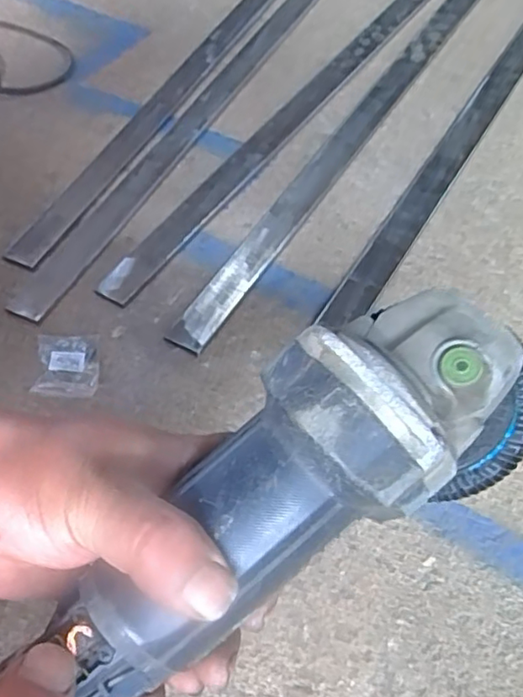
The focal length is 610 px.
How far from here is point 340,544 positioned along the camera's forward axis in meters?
0.468

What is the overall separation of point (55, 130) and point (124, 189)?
17.0 centimetres

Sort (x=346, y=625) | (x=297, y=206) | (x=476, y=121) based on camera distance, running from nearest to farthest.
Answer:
(x=346, y=625)
(x=297, y=206)
(x=476, y=121)

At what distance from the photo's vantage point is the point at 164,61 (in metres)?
0.900

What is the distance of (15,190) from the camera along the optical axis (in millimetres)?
740

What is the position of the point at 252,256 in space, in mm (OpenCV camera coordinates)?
(-11, -93, 664)

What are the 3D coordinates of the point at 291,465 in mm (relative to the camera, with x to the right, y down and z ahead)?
(10, 40, 202)

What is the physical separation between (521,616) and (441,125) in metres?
0.614

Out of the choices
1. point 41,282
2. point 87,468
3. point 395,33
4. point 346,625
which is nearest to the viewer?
point 87,468

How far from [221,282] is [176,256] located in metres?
0.066

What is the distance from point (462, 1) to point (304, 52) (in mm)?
261

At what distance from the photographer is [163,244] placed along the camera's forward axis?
2.180 feet

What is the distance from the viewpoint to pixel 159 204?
720mm

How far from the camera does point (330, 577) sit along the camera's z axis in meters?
0.451

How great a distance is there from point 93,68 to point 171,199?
0.314 m

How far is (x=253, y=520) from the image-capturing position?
0.197 m

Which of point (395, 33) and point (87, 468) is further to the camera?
point (395, 33)

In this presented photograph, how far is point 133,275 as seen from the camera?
638mm

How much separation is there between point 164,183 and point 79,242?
0.432ft

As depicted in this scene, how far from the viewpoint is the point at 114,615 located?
192 mm

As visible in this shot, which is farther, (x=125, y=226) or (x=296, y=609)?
(x=125, y=226)

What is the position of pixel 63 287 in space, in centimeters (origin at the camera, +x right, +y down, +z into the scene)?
(-20.6, -6.0, 63.6)

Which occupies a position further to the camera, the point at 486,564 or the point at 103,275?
the point at 103,275
